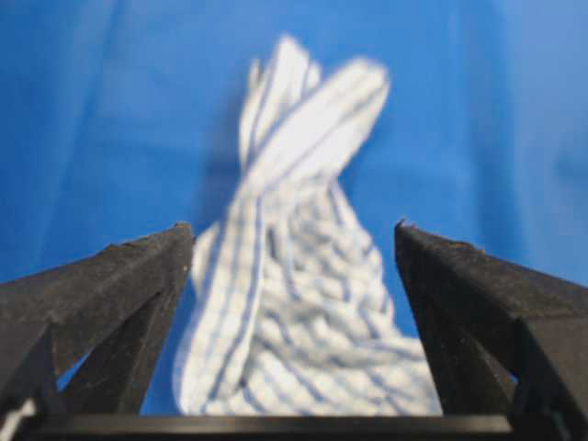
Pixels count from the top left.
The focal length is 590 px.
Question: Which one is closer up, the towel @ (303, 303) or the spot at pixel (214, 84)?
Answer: towel @ (303, 303)

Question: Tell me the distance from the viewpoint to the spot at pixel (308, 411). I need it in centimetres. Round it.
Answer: 31

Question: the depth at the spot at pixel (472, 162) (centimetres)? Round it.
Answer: 39

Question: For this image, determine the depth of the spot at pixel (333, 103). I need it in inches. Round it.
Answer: 16

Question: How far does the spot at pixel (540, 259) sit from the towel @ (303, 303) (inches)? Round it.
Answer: 6

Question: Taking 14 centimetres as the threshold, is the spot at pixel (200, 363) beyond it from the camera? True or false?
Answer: true

